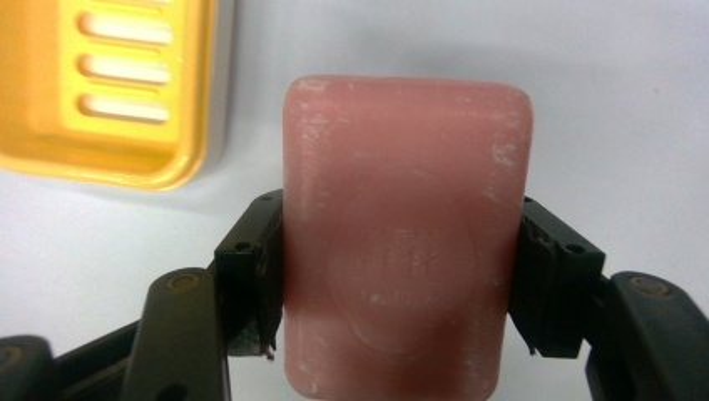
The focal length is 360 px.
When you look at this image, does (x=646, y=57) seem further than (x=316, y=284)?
Yes

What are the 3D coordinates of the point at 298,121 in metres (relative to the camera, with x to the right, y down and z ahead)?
(-0.010, -0.015, 0.067)

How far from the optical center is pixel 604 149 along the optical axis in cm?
17.1

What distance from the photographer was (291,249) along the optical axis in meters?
0.077

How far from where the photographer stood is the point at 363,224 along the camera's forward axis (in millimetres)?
70

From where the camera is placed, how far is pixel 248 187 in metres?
0.178

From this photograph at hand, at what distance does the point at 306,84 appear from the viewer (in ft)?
0.218

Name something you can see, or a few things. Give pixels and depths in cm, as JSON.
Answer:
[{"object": "yellow dish", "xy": [104, 89], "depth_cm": 15.8}, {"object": "white bench", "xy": [617, 101], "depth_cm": 16.7}]

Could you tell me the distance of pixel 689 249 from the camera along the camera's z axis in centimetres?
17.9

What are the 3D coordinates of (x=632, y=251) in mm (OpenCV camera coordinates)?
(139, 26, 180)

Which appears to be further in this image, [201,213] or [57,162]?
[201,213]

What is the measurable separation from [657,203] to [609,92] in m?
0.060

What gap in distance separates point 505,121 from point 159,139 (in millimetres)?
146

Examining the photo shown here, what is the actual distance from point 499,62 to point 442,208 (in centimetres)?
12.8

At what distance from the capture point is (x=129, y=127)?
0.159 m

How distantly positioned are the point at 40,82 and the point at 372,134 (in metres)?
0.166

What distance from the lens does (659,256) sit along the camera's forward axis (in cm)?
18.0
